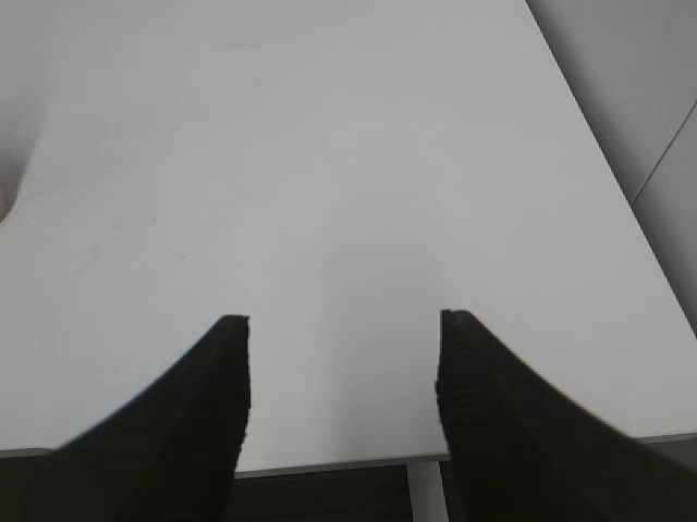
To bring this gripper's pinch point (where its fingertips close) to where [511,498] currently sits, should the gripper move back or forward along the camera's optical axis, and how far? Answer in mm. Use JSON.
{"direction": "back", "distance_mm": 45}

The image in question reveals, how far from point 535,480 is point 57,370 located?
1.221 feet

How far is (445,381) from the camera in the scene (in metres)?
0.113

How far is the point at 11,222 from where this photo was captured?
43.6cm

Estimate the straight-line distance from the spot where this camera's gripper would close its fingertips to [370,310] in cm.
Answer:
26.6

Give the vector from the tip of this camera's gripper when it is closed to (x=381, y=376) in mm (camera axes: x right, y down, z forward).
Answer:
(22, 65, 236)

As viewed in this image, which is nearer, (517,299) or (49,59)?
(517,299)

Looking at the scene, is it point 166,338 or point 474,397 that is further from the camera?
point 166,338

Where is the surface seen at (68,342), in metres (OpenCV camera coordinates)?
(-0.196, 0.070, 0.373)

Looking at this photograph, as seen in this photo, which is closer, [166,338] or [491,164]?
[166,338]

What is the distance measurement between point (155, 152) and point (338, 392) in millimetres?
275

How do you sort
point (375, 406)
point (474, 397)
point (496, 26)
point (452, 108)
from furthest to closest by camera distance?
point (496, 26) > point (452, 108) > point (375, 406) > point (474, 397)

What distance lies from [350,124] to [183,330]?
23.9 cm

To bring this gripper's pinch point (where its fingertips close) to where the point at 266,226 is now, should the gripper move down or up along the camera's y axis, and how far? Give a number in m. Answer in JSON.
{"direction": "up", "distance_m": 0.037}

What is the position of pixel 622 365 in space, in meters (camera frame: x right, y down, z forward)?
(0.181, 0.084, 0.360)

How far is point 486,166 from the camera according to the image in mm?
465

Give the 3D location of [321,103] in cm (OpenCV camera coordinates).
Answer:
(-2.8, -13.2, 51.4)

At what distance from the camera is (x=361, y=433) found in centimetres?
33.6

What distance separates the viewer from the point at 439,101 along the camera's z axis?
51.5 cm

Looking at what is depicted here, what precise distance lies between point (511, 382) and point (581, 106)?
1.791 feet

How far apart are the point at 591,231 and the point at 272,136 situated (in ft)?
0.931

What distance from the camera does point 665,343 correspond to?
0.370m

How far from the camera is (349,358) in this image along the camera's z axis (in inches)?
14.35

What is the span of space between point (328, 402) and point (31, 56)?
48.5 centimetres

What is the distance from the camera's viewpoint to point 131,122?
0.502 metres

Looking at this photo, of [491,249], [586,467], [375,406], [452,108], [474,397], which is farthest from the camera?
[452,108]

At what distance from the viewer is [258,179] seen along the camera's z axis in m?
0.460
